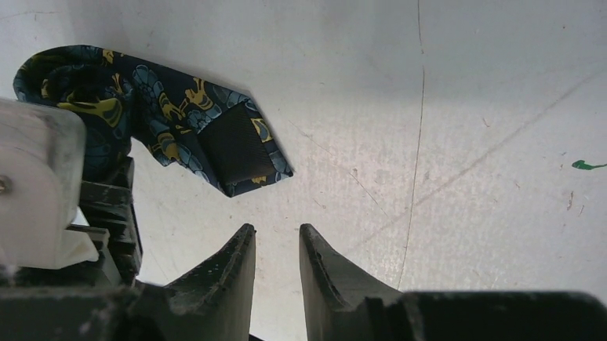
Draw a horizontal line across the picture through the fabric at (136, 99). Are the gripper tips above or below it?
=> below
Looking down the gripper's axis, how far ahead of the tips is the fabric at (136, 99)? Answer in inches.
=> 4.8 inches
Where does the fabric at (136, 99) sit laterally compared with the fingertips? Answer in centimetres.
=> left 10.0 centimetres
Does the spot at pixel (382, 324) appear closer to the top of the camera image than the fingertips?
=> no
